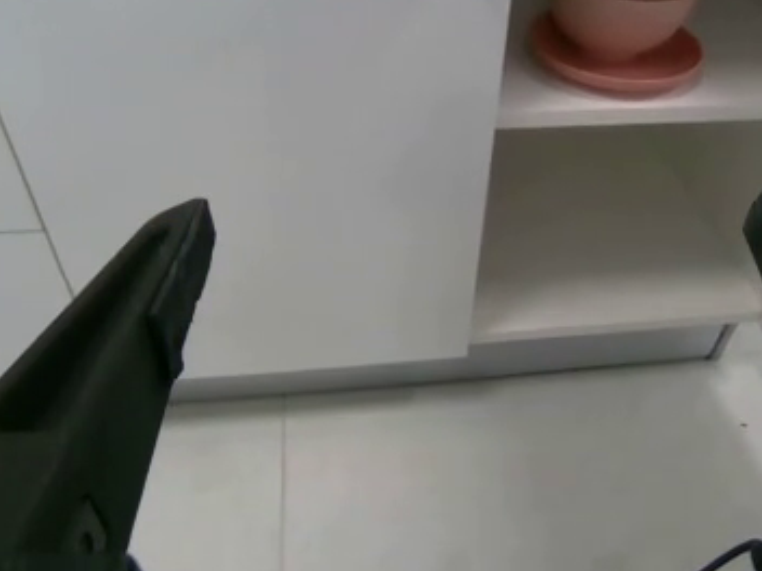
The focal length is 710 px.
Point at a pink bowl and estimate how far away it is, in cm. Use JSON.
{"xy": [613, 3], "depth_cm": 62.0}
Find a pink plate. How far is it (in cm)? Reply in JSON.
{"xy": [661, 70], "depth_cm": 65.8}
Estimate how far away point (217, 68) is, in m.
0.527
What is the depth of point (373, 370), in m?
0.846
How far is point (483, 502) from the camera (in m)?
0.778
